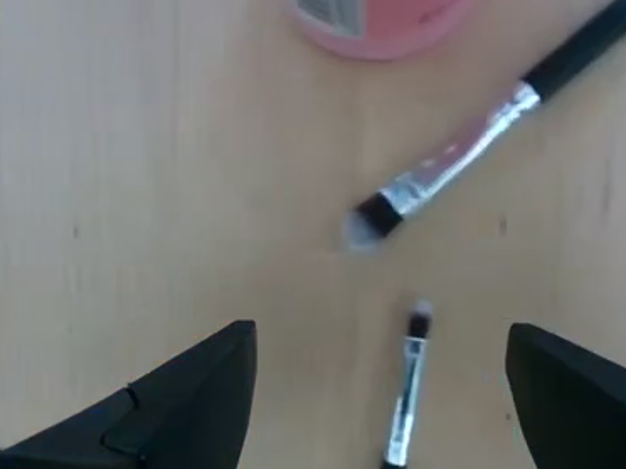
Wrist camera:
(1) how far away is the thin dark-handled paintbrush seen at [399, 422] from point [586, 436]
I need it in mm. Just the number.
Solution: 57
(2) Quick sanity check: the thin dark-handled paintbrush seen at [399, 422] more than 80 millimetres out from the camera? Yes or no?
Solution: yes
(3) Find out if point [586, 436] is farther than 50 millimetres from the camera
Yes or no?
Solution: yes
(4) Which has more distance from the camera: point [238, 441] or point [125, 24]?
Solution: point [125, 24]
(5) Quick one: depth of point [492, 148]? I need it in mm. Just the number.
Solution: 125
